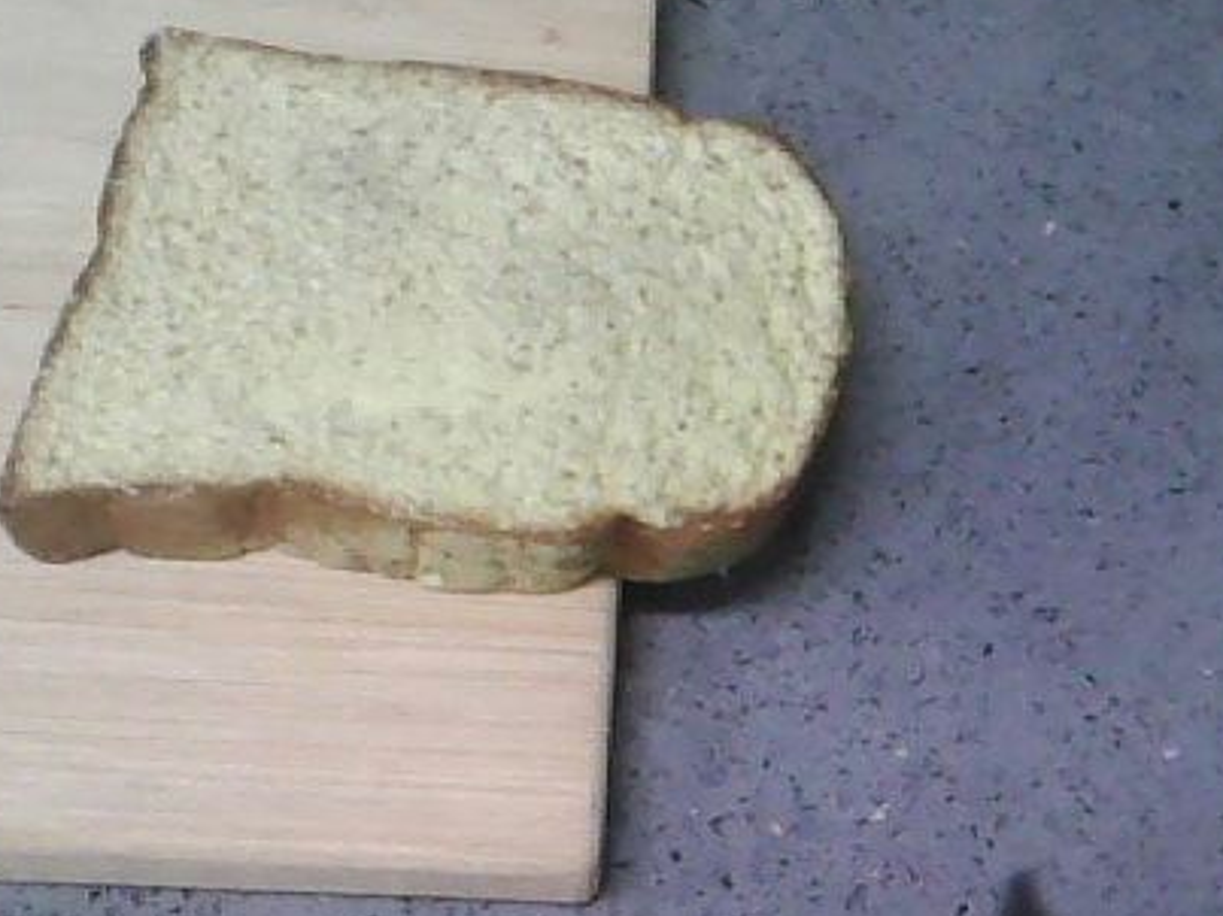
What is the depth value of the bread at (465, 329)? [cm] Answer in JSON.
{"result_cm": 27.5}
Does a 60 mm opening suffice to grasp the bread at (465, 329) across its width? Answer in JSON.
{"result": false}
